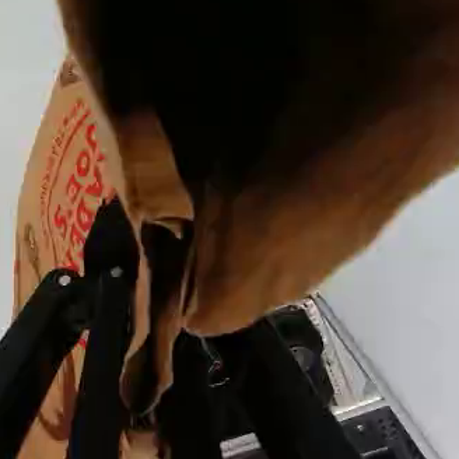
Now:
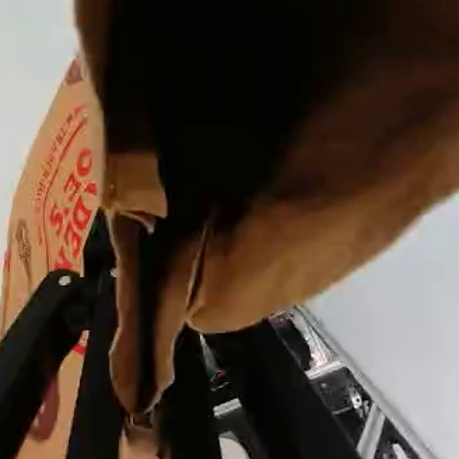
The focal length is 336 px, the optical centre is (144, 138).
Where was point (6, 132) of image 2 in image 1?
out of view
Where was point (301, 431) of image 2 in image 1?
on the gripper
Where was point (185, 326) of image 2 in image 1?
on the gripper
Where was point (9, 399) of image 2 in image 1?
on the gripper
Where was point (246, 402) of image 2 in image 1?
on the gripper
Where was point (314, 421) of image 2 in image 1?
on the gripper
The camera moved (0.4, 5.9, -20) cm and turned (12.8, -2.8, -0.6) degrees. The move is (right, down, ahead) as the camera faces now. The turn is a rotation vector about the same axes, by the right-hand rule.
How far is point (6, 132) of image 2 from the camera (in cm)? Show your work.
Same point in image 1: out of view, so can't triangulate
Depth ≈ 84.4 cm
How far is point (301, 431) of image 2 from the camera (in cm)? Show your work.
Same point in image 1: it moves with the camera, so can't triangulate
Depth ≈ 8.1 cm
